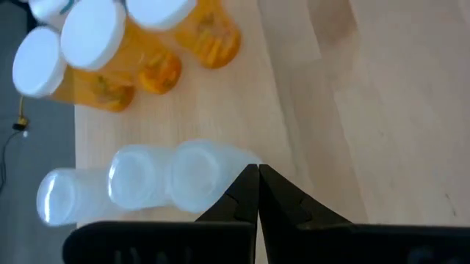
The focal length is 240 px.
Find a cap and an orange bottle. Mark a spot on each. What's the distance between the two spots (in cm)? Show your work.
Cap: at (40, 64), depth ≈ 14.8 cm
Orange bottle: at (108, 48), depth ≈ 13.0 cm
Offset in the image plane ≈ 5.3 cm
Depth offset = 14.8 − 13.0 = 1.8 cm
Total distance = √(offset in the image plane² + depth offset²) = √(5.3² + 1.8²) = 5.6 cm
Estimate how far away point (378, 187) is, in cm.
25.1
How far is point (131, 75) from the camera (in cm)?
15.8
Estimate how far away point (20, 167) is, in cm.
180.2
